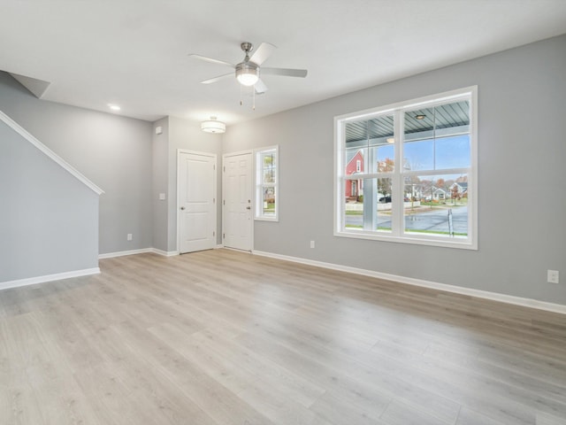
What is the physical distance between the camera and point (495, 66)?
10.4 ft

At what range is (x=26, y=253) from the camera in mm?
3748

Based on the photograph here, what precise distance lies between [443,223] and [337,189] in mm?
1604

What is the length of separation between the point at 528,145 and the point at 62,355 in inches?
187

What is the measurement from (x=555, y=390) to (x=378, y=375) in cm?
105

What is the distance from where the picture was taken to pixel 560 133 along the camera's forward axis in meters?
2.83

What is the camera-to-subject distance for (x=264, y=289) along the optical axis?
3.57 meters

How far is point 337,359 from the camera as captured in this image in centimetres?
203

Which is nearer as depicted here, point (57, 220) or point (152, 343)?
point (152, 343)

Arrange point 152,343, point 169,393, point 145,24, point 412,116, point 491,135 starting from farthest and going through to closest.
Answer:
point 412,116
point 491,135
point 145,24
point 152,343
point 169,393

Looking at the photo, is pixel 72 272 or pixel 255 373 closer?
pixel 255 373

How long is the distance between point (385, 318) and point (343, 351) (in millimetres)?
810

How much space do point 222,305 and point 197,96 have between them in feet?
11.0

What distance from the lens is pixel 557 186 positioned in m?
2.85

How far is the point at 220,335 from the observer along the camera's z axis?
93.6 inches

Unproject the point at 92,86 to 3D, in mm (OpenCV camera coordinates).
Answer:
(-2861, -1892, 4148)

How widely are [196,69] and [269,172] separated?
2574 mm

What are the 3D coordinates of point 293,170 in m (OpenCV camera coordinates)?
(0.19, -0.78, 5.16)

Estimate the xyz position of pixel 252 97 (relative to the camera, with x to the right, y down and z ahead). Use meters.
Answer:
(-0.51, -1.90, 4.58)

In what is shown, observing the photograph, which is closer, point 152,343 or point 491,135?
point 152,343

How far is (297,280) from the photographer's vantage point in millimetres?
3990

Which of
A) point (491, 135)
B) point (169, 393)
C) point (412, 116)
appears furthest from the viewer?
point (412, 116)

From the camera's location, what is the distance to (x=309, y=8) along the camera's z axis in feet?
7.99
